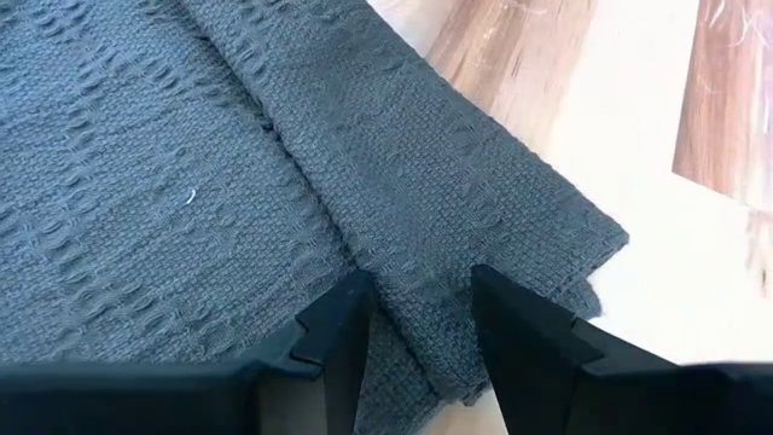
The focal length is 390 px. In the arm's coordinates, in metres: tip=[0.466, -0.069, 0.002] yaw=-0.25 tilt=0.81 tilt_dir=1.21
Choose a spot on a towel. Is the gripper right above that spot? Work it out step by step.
Towel: at (423, 290)
Where the gripper would land: (425, 290)
Gap right in the image ≈ -0.001 m
Gap up in the image ≈ 0.000 m
Image right, in the arm's axes = (cos(yaw), sin(yaw)) = (cos(-0.25), sin(-0.25)) = (0.969, -0.247)
Image up, in the arm's axes = (-sin(yaw), cos(yaw)) = (0.247, 0.969)
Move = gap right × image right + gap up × image up = -0.001 × (0.969, -0.247) + 0.000 × (0.247, 0.969) = (-0.001, 0.000) m
Goal = tip + move = (0.466, -0.069) + (-0.001, 0.000) = (0.465, -0.069) m
Distance to move = √((-0.001)² + 0.000²) = 0.001 m
Lined up (within 0.02 m)? 0.001 < 0.02, so yes
